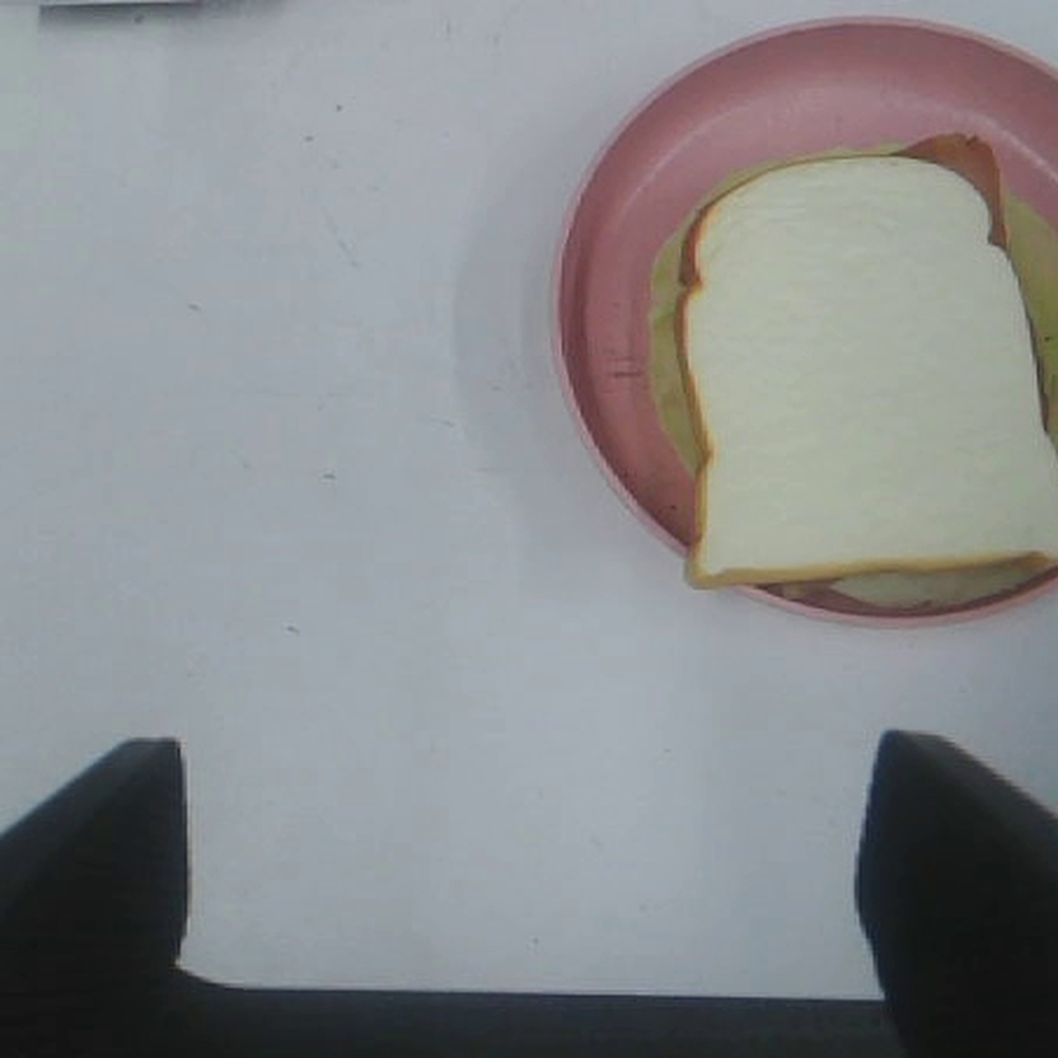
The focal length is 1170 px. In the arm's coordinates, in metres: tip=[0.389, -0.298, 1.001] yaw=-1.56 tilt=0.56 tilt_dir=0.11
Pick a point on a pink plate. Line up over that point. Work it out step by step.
Pink plate: pixel (808, 87)
Where the gripper would land: (552, 767)
Gap right in the image ≈ 0.089 m
Gap up in the image ≈ 0.231 m
Image right, in the arm's axes = (cos(yaw), sin(yaw)) = (cos(-1.56), sin(-1.56)) = (0.011, -1.000)
Image up, in the arm's axes = (-sin(yaw), cos(yaw)) = (1.000, 0.011)
Move = gap right × image right + gap up × image up = 0.089 × (0.011, -1.000) + 0.231 × (1.000, 0.011) = (0.232, -0.086) m
New position = tip + move = (0.389, -0.298) + (0.232, -0.086) = (0.621, -0.384) m
Length of the move = √(0.232² + (-0.086)²) = 0.247 m
Lined up already (within 0.02 m)? 0.247 ≥ 0.02, so no
